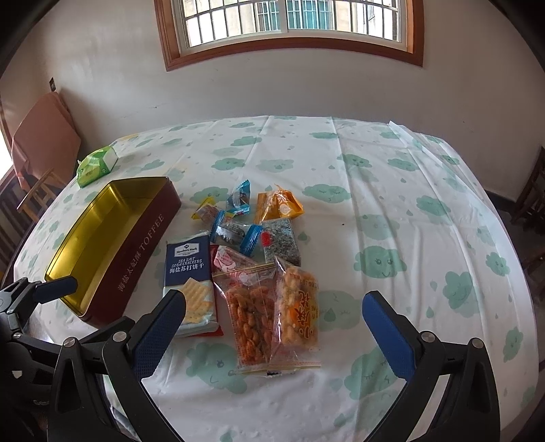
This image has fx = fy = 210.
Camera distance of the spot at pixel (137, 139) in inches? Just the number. 23.7
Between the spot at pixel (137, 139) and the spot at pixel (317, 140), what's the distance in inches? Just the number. 25.3
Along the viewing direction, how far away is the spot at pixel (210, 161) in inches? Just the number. 15.6
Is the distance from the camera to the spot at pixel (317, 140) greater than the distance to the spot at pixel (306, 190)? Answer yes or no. Yes.
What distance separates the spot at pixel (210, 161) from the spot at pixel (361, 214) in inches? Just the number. 11.9
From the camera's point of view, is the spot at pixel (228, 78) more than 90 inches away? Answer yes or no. No.
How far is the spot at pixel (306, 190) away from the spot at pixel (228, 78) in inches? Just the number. 44.0
